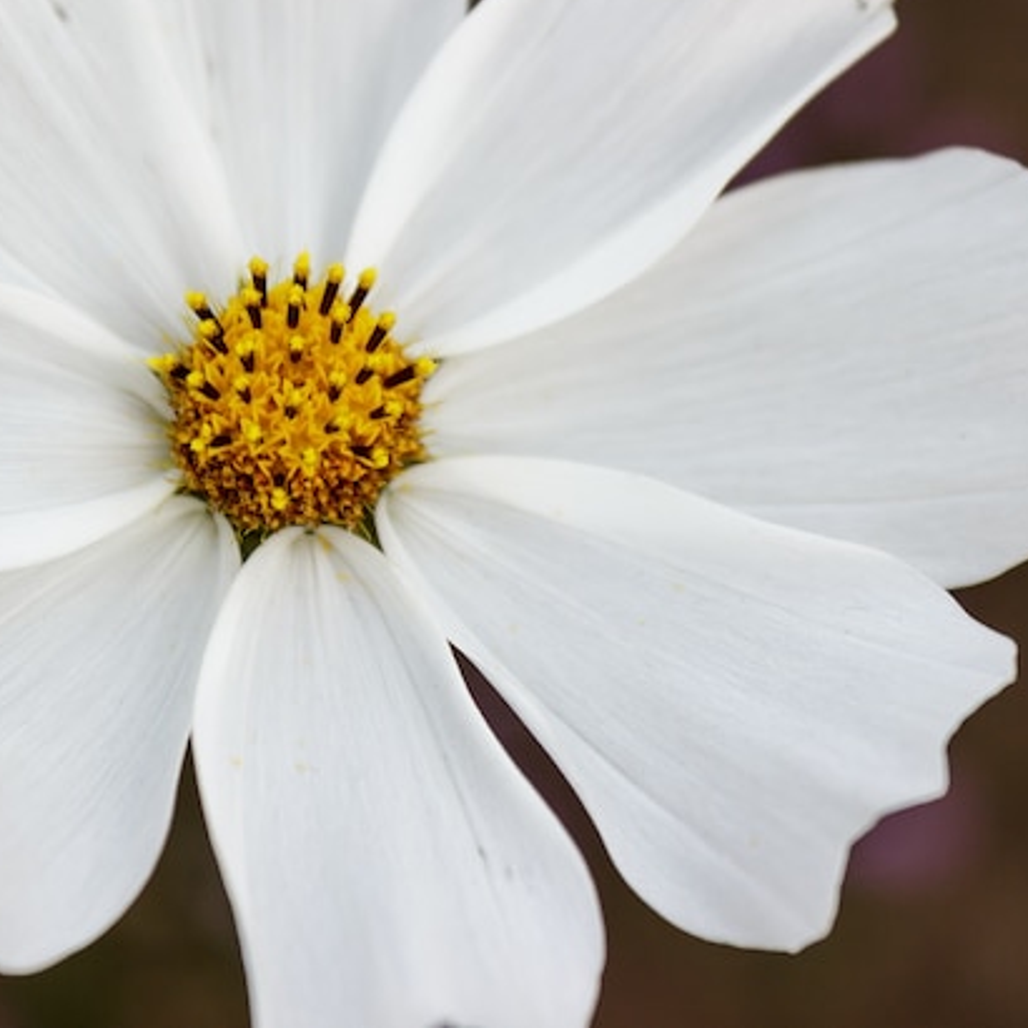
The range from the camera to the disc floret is 131 millimeters.
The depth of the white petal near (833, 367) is 136 millimeters.
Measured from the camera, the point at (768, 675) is 128 millimeters away.
